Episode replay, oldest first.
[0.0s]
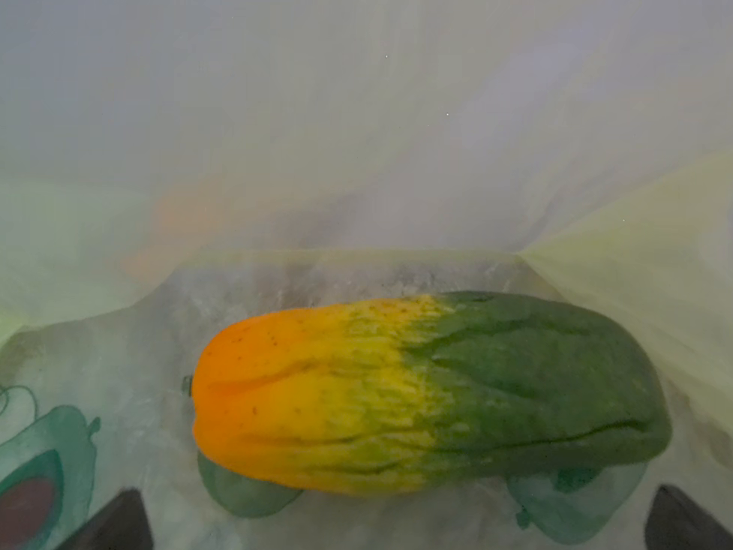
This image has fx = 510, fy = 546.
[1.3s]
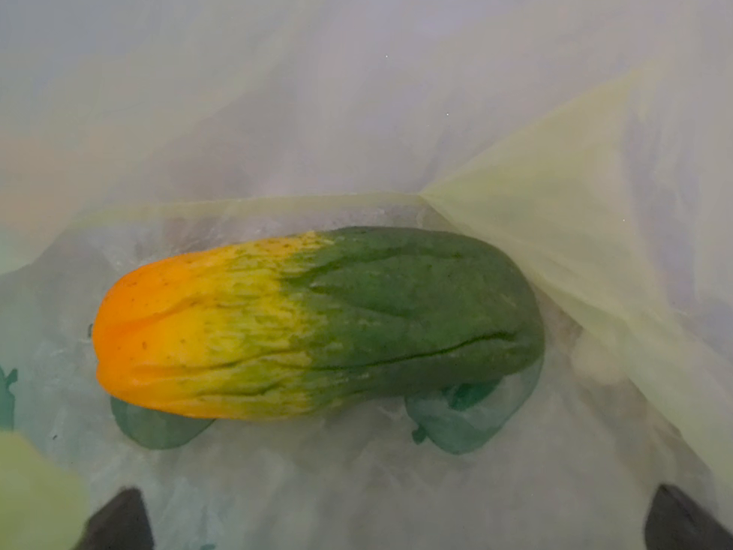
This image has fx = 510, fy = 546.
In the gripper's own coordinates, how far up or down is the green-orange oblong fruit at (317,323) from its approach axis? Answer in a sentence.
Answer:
Nudge it 5 mm up.
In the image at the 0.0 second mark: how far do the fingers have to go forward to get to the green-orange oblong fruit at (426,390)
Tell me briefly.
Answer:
30 mm from the fingertips.
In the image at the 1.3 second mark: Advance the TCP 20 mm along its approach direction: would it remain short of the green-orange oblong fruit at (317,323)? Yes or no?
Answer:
yes
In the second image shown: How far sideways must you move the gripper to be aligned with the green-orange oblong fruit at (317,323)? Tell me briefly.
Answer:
Probably 19 mm left.
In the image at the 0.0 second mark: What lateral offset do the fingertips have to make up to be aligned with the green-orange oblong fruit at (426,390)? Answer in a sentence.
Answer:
I'd say 9 mm right.
